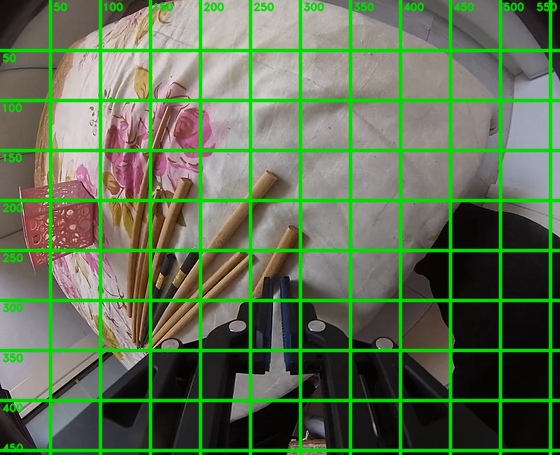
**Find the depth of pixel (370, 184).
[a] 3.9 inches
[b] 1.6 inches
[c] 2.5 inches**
a

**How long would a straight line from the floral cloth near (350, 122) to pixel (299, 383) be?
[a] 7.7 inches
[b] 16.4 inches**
a

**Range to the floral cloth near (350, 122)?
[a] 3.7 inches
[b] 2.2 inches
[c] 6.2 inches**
a

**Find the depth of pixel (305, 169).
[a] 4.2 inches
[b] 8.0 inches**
a

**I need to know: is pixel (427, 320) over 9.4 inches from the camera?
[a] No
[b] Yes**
b

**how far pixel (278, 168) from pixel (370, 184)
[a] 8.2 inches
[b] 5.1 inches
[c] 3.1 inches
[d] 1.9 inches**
d

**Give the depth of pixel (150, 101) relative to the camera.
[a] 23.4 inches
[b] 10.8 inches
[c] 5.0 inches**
c

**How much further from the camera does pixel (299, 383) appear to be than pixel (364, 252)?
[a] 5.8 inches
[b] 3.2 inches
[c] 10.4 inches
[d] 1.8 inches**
d

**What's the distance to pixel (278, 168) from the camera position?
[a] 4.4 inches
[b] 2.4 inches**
a

